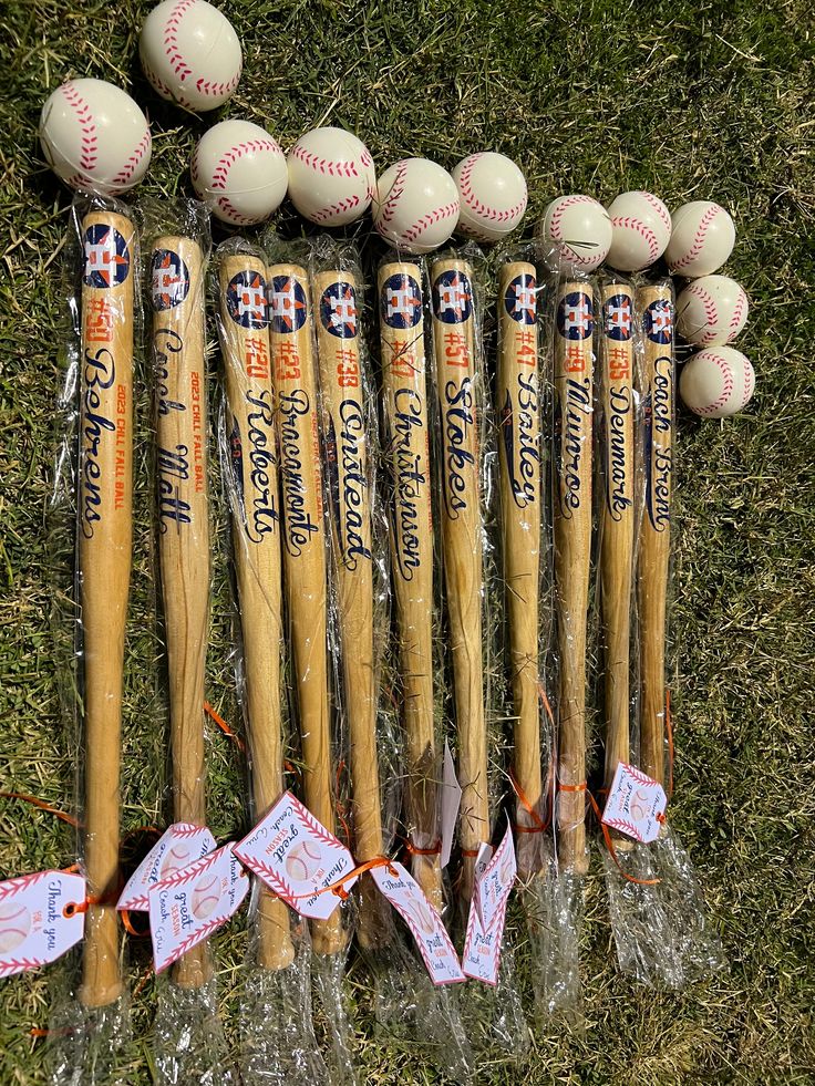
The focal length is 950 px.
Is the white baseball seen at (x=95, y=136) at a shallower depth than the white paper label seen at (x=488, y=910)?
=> yes
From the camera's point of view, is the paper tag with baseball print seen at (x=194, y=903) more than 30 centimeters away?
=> yes
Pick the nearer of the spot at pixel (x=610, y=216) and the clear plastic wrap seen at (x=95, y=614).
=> Of the two, the spot at pixel (x=610, y=216) and the clear plastic wrap seen at (x=95, y=614), the one nearest the camera is the clear plastic wrap seen at (x=95, y=614).
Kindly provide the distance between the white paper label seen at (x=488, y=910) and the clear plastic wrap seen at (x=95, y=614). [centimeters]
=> The distance separating the white paper label seen at (x=488, y=910) and the clear plastic wrap seen at (x=95, y=614) is roughly 30.3 centimeters.
